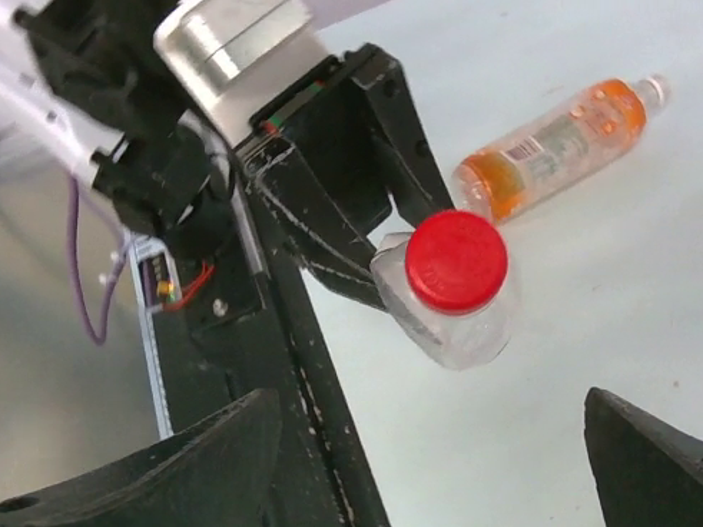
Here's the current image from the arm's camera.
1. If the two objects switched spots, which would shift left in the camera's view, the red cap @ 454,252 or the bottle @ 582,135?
The bottle
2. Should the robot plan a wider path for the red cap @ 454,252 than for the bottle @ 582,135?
No
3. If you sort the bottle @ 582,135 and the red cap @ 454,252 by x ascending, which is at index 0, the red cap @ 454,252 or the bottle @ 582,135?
The red cap
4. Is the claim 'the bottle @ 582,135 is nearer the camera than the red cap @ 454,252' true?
No
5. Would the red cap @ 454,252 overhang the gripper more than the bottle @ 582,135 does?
No
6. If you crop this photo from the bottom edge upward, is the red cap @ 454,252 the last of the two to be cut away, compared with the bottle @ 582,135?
No
